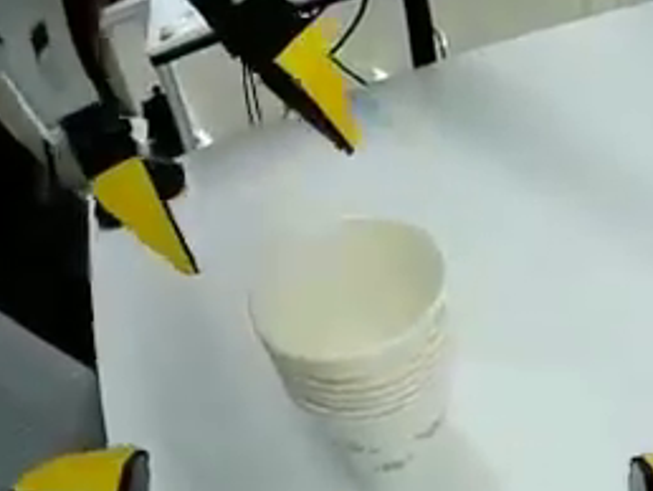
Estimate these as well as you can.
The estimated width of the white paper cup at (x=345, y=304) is 0.06 m.
